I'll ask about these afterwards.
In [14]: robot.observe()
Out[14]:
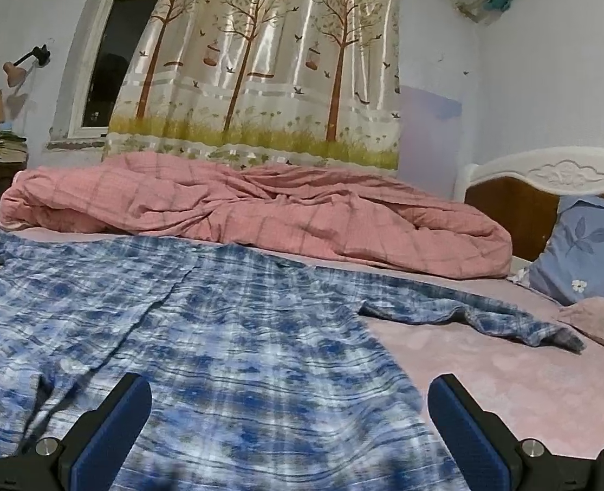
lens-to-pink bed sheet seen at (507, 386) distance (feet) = 1
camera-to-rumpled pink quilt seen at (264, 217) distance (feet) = 3
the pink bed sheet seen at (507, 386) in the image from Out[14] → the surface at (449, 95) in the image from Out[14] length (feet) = 6
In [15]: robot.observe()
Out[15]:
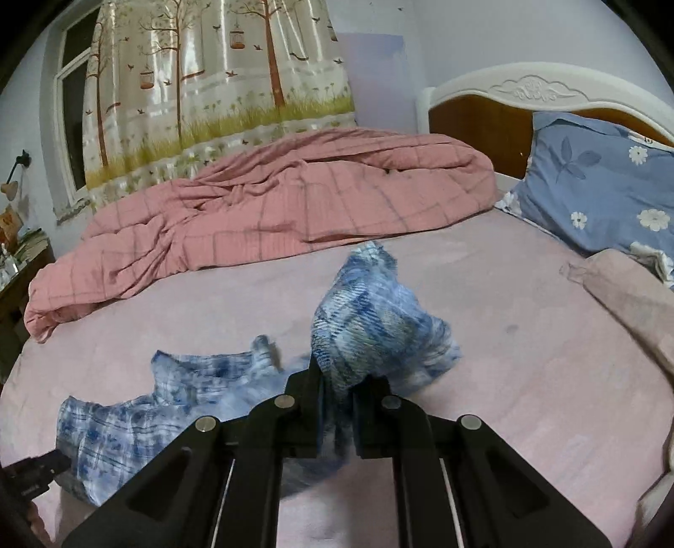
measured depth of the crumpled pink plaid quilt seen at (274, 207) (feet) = 2
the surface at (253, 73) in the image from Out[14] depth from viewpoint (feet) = 5
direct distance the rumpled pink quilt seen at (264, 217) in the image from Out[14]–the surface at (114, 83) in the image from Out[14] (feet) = 5
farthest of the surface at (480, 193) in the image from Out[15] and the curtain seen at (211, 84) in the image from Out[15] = curtain seen at (211, 84) in the image from Out[15]
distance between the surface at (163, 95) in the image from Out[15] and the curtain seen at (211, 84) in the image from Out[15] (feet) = 1
